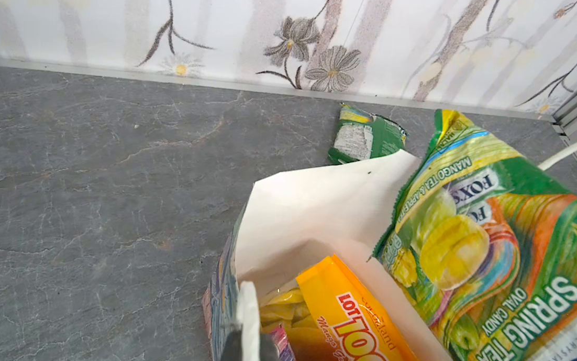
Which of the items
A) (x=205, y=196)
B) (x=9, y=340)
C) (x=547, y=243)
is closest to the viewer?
(x=547, y=243)

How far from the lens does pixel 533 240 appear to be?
19.3cm

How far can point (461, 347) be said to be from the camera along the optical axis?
0.701 feet

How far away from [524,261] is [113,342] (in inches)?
14.60

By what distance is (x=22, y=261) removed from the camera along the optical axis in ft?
1.228

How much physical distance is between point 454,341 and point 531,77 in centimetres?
76.6

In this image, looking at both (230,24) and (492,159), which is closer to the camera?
(492,159)

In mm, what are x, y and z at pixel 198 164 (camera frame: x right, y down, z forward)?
(-135, -24, 506)

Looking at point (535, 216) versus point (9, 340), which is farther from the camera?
point (9, 340)

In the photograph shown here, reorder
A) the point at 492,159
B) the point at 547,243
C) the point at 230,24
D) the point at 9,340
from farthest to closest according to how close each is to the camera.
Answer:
1. the point at 230,24
2. the point at 9,340
3. the point at 492,159
4. the point at 547,243

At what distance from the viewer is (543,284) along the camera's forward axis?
7.35 inches

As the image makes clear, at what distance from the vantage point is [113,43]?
0.532m

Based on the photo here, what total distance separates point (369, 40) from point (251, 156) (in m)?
0.299

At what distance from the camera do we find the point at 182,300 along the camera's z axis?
1.350ft

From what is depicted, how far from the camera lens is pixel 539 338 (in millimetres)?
187

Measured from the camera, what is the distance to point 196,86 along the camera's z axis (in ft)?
1.912

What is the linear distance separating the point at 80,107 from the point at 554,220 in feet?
1.801

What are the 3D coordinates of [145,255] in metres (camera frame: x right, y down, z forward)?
(-0.177, 0.084, 0.421)

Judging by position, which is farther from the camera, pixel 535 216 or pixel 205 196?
pixel 205 196

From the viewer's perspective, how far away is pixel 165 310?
1.311 feet

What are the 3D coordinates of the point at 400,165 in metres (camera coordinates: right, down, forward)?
(0.074, -0.011, 0.248)

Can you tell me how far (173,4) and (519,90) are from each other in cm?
74.7

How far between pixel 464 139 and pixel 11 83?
591mm
